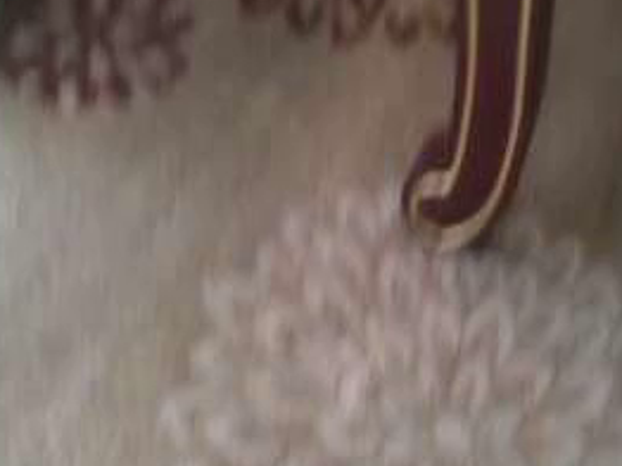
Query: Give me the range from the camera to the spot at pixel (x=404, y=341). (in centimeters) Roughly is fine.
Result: ~68 cm
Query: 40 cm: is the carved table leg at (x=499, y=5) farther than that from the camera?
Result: Yes
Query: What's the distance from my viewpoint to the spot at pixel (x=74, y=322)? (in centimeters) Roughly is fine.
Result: ~65 cm
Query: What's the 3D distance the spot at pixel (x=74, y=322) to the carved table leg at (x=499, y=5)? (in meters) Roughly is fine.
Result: ~0.39 m
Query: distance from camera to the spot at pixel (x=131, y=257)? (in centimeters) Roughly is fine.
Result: ~70 cm
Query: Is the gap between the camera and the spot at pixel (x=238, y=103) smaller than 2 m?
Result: Yes
